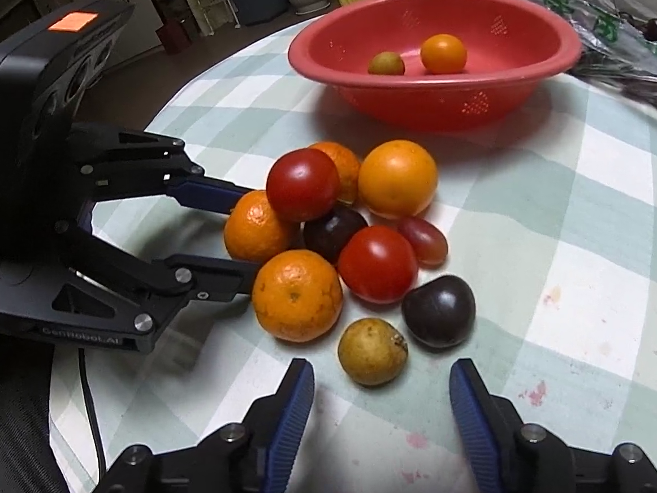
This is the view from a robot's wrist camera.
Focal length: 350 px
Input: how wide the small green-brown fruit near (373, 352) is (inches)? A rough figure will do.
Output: Probably around 1 inch.
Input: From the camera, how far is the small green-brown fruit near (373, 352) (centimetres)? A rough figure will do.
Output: I'd say 12 centimetres.
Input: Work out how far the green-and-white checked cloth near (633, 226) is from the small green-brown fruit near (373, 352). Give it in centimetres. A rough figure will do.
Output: Roughly 15 centimetres in a straight line.
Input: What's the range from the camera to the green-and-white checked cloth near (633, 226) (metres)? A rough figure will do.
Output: The green-and-white checked cloth near (633, 226) sits about 0.15 metres away.
